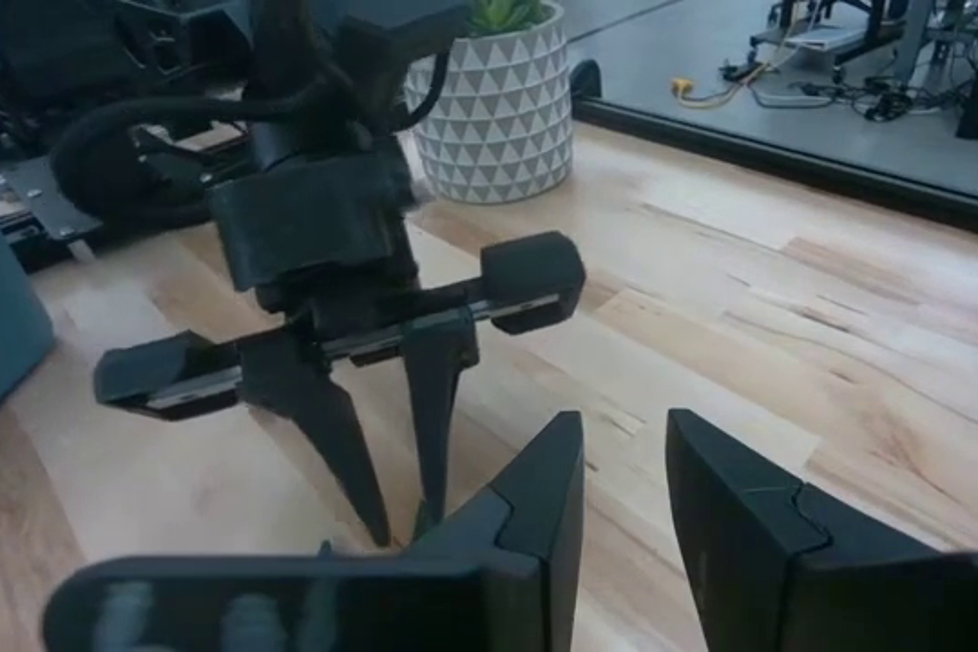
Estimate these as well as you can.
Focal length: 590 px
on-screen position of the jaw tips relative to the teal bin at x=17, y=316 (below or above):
Below.
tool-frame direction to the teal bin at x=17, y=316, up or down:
Down.
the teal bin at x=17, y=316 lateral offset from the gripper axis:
Left: 33.7 centimeters.
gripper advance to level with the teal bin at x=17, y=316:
22.8 centimeters.
